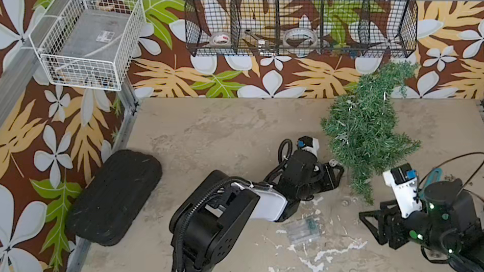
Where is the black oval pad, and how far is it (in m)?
(107, 206), 0.918 m
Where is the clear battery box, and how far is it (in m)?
(309, 229), 0.943 m
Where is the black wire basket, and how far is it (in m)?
(235, 13), 0.981 m
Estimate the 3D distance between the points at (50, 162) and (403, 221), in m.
0.782
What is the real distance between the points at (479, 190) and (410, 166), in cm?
47.4
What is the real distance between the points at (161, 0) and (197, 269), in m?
0.733
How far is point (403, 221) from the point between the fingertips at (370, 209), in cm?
10.5
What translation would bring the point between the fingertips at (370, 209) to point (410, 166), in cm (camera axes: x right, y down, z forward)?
5.4, -9.6, -9.0
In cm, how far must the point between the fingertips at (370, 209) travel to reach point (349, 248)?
19.0
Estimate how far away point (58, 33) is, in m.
0.833
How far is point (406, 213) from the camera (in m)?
0.684
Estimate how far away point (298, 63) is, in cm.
116.0
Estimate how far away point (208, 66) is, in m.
1.171
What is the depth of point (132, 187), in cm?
96.4
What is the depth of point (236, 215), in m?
0.577
